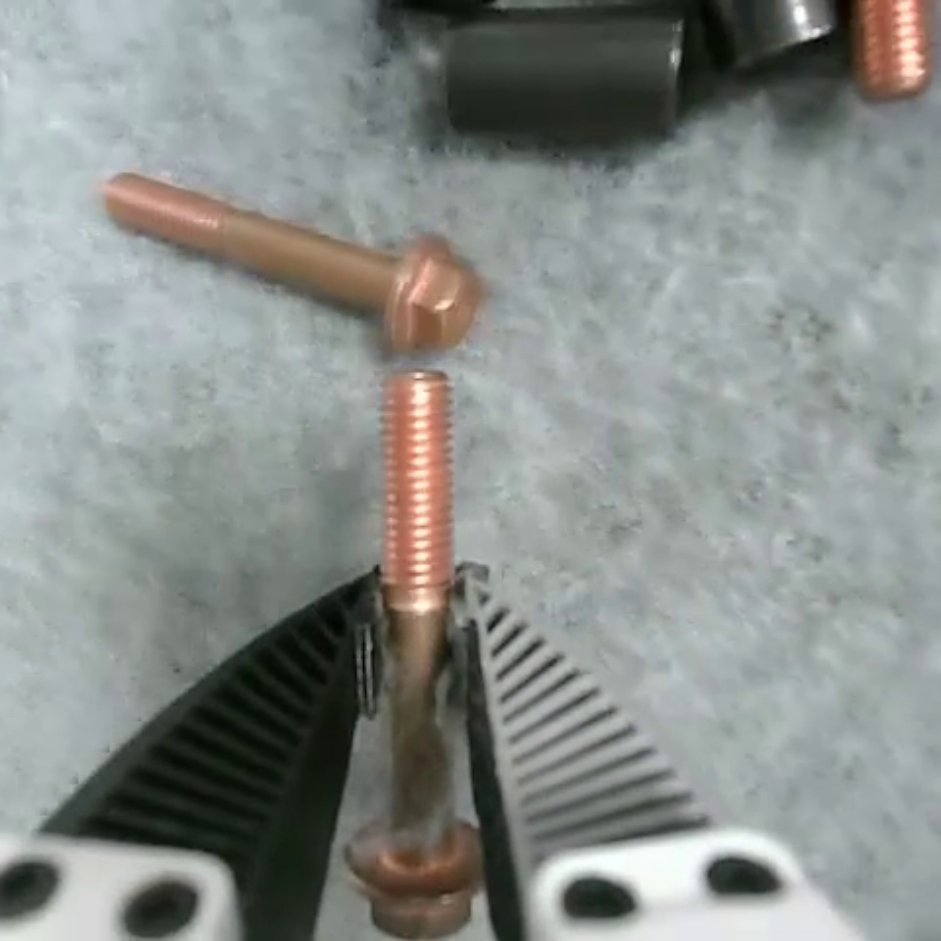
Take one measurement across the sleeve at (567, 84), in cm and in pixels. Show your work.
True size ≈ 3.5 cm
Edges: (446, 88), (677, 81)
Size in pixels = √((677 − 446)² + (88 − 81)²) = 231 px
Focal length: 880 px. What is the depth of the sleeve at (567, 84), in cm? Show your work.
Depth = focal length × true size / size in pixels = 880 × 3.5 / 231 = 13.3 cm
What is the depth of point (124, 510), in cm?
20.5
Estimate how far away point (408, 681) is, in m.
0.123
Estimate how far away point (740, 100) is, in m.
0.132
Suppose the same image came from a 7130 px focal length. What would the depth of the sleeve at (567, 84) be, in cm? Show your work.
Depth = focal length × true size / size in pixels = 7130 × 3.5 / 231 = 108.0 cm
